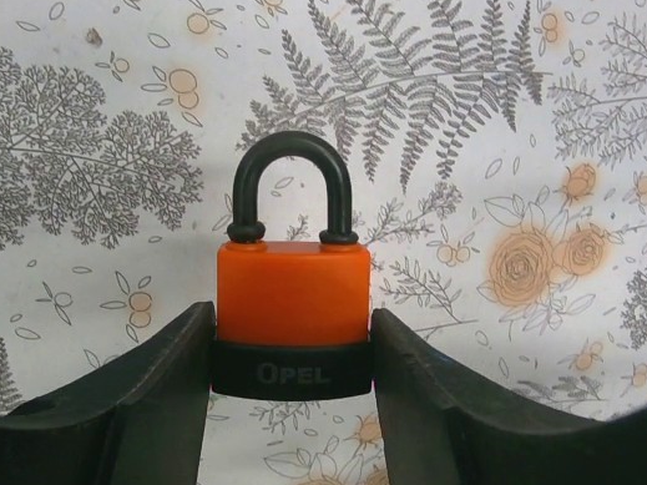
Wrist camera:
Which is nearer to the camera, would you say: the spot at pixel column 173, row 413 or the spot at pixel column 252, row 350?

spot at pixel column 173, row 413

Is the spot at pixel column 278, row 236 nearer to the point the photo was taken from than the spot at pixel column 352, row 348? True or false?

False.

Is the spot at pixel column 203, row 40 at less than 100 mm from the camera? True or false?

False.

